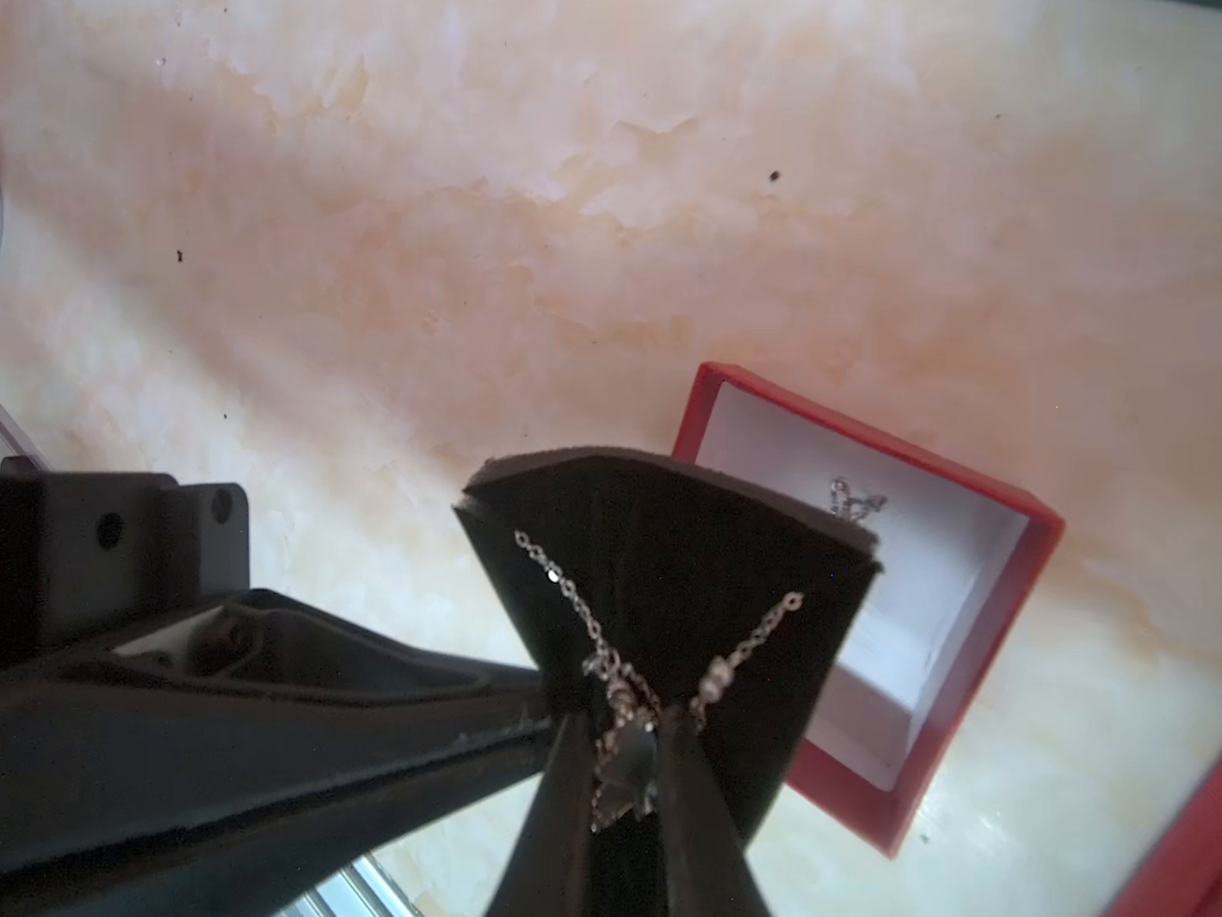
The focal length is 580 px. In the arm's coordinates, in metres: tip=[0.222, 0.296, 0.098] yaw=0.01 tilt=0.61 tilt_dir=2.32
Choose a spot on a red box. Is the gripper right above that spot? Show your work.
Red box: pixel (968, 535)
Where the gripper would land: (745, 596)
Error right in the image: about 0.056 m
Error up in the image: about 0.022 m
Image right, in the arm's axes = (cos(yaw), sin(yaw)) = (cos(0.01), sin(0.01)) = (1.000, 0.010)
Image up, in the arm's axes = (-sin(yaw), cos(yaw)) = (-0.010, 1.000)
Move = error right * image right + error up * image up = 0.056 * (1.000, 0.010) + 0.022 * (-0.010, 1.000) = (0.056, 0.023) m
Goal = tip + move = (0.222, 0.296) + (0.056, 0.023) = (0.278, 0.319) m
Distance to move = sqrt(0.056^2 + 0.023^2) = 0.061 m
Lined up (within 0.02 m)? 0.061 >= 0.02, so no
